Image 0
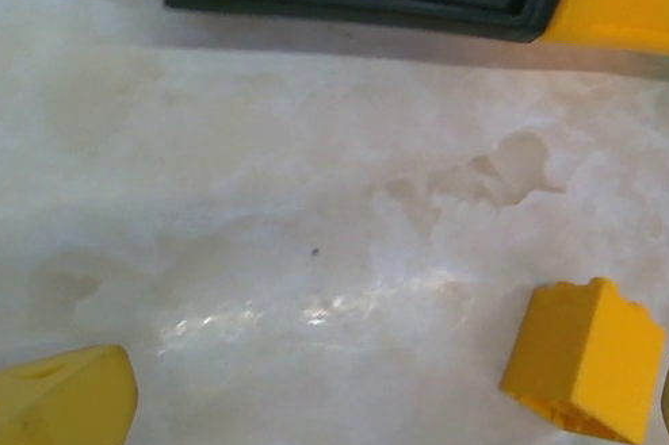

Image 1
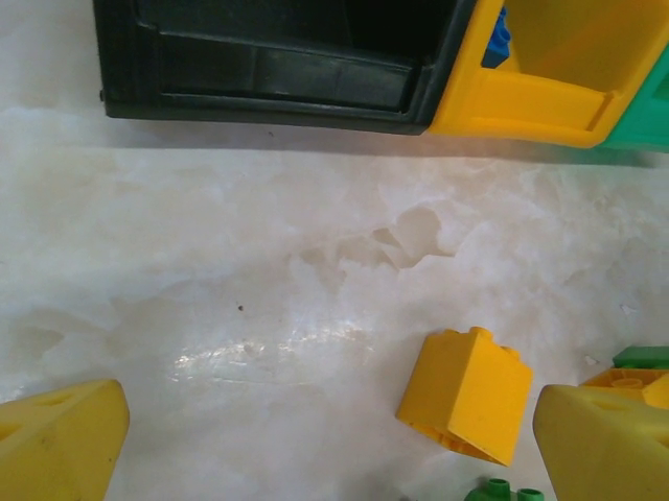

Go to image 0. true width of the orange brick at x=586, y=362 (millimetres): 44
